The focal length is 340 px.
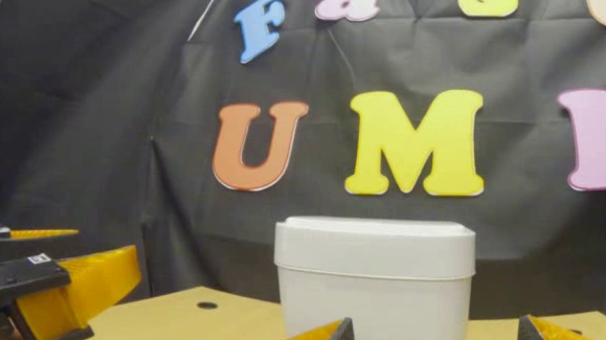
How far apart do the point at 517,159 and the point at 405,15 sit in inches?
23.38

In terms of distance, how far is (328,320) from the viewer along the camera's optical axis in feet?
0.962

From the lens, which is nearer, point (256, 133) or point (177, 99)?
point (256, 133)

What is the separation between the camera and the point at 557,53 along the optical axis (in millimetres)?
646

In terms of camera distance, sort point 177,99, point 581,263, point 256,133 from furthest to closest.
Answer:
1. point 177,99
2. point 256,133
3. point 581,263

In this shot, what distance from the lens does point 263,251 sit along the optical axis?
917mm

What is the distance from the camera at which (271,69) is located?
105.1 cm

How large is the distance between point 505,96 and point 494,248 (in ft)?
1.432

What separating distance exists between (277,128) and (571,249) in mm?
869

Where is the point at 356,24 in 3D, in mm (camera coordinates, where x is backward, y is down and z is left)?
(-936, -503, -125)

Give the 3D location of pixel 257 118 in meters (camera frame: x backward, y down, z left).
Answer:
(-1.025, -0.174, 0.147)

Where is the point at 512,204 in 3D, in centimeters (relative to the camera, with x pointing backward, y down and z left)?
(-64.6, 9.1, -46.9)

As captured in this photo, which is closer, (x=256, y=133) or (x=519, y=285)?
(x=519, y=285)

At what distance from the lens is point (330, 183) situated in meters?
0.875

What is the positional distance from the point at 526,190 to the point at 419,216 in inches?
10.66

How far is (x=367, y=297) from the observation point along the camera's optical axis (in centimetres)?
28.2

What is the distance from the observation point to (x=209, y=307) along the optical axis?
0.797 metres

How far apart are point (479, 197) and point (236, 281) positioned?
0.745 meters

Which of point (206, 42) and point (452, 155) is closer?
point (452, 155)

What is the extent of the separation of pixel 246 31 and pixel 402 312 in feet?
3.923

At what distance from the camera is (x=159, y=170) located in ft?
3.698

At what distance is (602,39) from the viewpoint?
1.834 feet

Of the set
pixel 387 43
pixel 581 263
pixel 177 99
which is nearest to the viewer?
pixel 581 263
